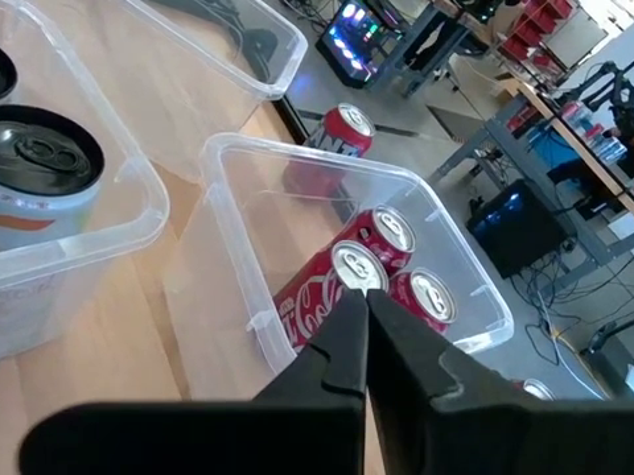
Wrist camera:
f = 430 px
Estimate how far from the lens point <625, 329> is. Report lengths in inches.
Close to 114.5 in.
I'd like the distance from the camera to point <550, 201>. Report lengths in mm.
It's roughly 2554 mm from the lens.
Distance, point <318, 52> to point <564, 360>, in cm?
Best guess: 275.0 cm.
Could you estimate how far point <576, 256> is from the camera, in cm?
Point <576, 256> sits about 280.4 cm away.
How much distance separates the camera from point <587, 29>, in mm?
4101 mm or so.
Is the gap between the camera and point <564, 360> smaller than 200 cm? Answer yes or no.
No.
